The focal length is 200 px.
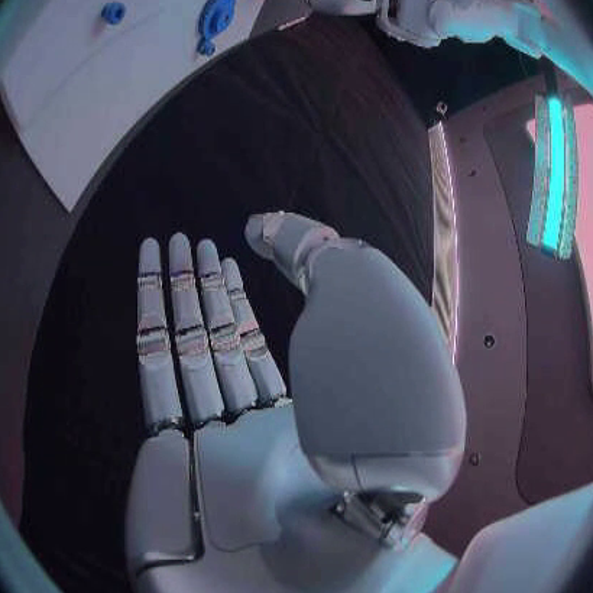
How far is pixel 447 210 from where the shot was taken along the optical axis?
1.530m

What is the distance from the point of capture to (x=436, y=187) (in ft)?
5.427

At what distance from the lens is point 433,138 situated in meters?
1.673

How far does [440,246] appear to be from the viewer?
1567 mm
